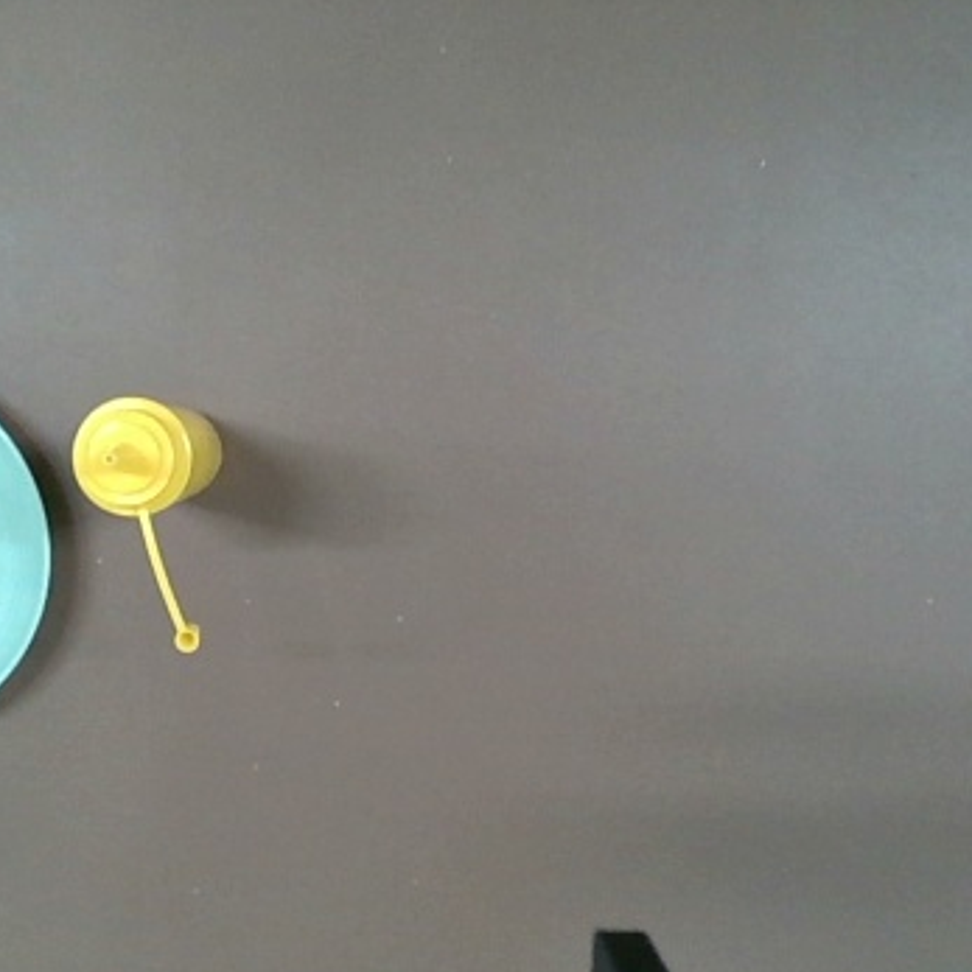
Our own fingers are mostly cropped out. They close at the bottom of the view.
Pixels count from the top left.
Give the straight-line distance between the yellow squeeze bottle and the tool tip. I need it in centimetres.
Approximately 28.6 cm

